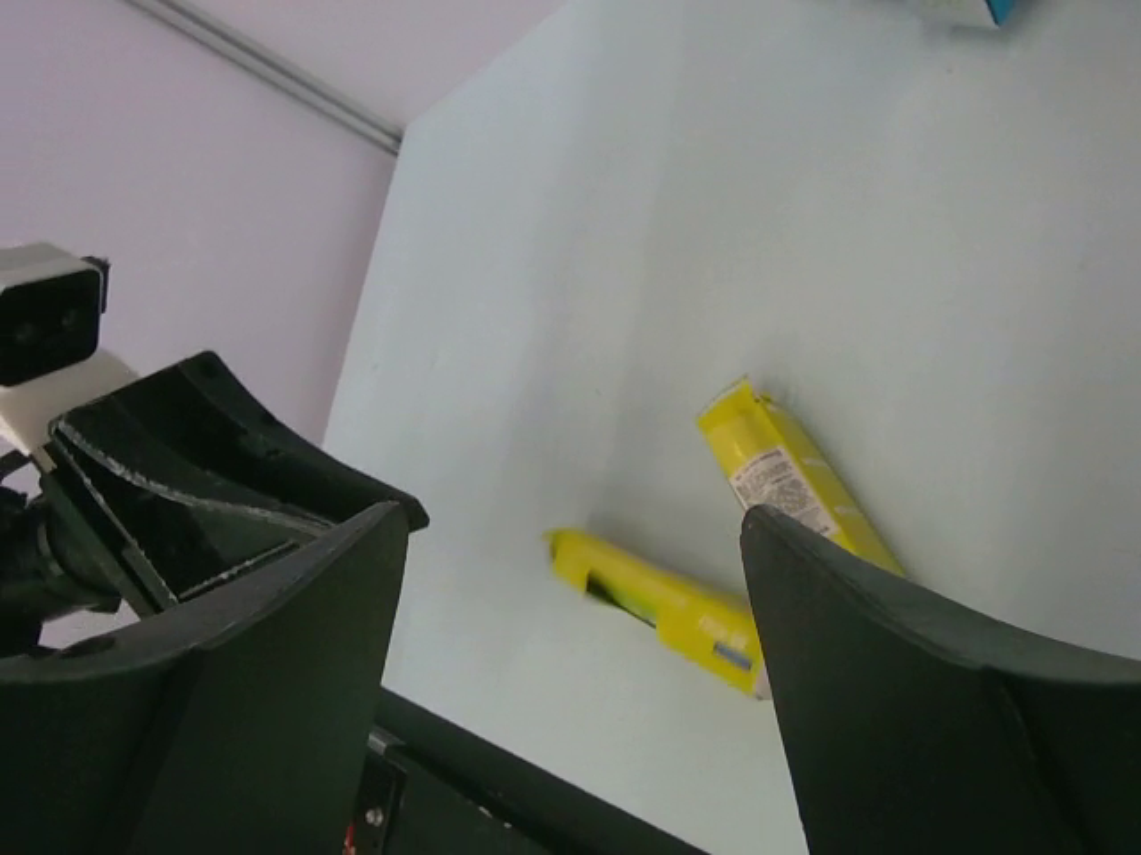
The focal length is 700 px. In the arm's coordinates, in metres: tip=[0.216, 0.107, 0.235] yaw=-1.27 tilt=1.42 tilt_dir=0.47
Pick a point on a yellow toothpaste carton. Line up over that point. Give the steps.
Yellow toothpaste carton: pixel (706, 624)
Where the gripper would land: (974, 633)
Offset right in the picture ≈ -0.107 m
Offset up in the picture ≈ 0.015 m
Picture right, in the arm's axes = (cos(yaw), sin(yaw)) = (cos(-1.27), sin(-1.27)) = (0.296, -0.955)
Picture up, in the arm's axes = (-sin(yaw), cos(yaw)) = (0.955, 0.296)
Move = offset right × picture right + offset up × picture up = -0.107 × (0.296, -0.955) + 0.015 × (0.955, 0.296) = (-0.017, 0.107) m
New position = tip + move = (0.216, 0.107) + (-0.017, 0.107) = (0.199, 0.214) m
Length of the move = √((-0.017)² + 0.107²) = 0.108 m
Lined up before moving (within 0.02 m)? 0.108 ≥ 0.02, so no
